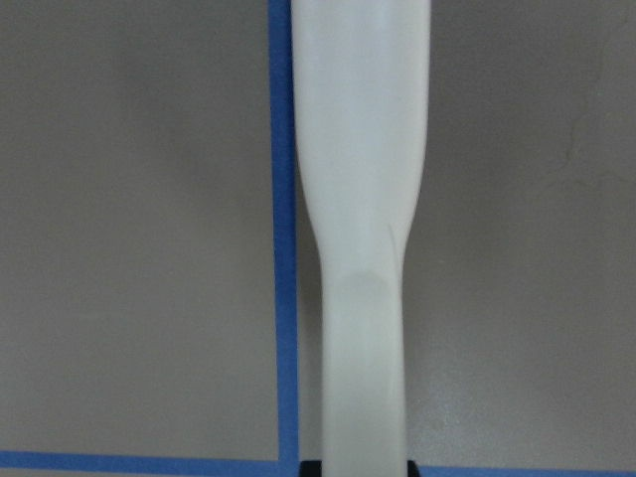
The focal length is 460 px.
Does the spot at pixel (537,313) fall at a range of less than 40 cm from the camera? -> yes
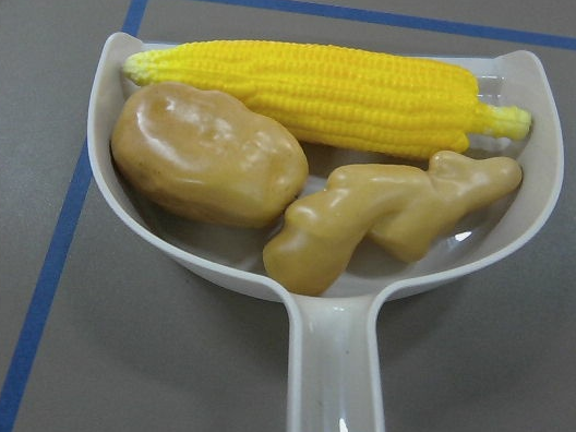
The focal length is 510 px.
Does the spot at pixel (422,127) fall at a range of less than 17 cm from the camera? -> no
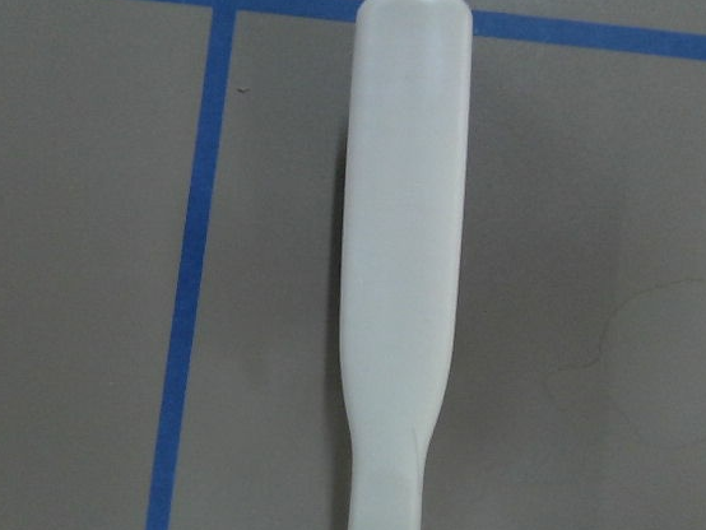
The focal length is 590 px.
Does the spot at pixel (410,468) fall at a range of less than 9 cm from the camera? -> no
